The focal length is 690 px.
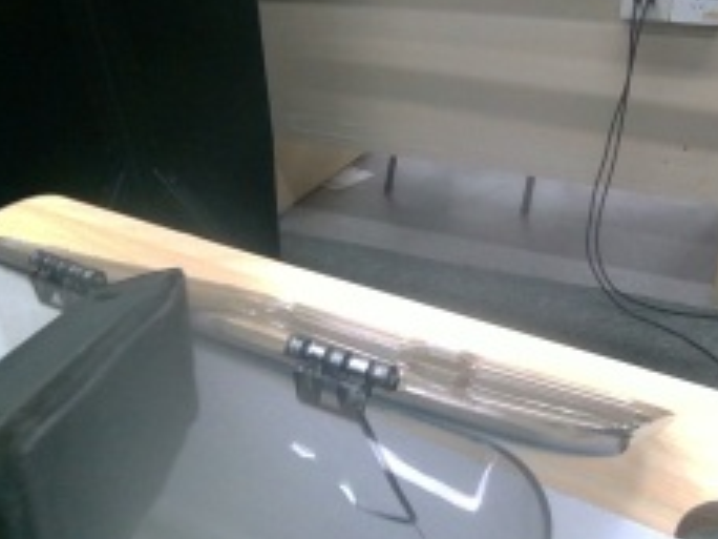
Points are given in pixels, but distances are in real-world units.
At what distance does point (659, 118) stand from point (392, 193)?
0.908 meters

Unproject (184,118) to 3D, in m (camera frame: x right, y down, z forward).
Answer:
(-0.342, -0.302, 1.409)

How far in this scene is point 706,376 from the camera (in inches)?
47.35

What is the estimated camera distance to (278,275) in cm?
43.1

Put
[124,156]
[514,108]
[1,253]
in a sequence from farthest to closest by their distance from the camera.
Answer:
[124,156] > [514,108] > [1,253]

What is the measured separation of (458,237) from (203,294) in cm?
136.8

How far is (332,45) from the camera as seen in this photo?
154.3cm

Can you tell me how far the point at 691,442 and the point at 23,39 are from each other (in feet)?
4.453

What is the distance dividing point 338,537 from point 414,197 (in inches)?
68.97

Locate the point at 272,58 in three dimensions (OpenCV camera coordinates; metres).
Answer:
(-0.202, -0.507, 1.665)

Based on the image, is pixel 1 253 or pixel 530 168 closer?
pixel 1 253

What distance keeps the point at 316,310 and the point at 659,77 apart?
1.022 m

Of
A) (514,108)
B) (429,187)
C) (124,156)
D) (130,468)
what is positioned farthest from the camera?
(429,187)

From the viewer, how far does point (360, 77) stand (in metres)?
1.542

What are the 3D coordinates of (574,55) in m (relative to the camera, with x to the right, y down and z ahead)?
(0.404, -0.401, 1.230)

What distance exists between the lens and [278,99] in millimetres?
1720

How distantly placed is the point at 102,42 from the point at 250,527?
1.311 meters

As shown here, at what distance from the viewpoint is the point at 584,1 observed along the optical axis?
3.838 ft

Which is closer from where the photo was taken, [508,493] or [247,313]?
[508,493]

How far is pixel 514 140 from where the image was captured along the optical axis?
1.399 meters

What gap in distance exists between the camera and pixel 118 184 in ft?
5.024

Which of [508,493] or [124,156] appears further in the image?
[124,156]

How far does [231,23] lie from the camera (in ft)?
3.972
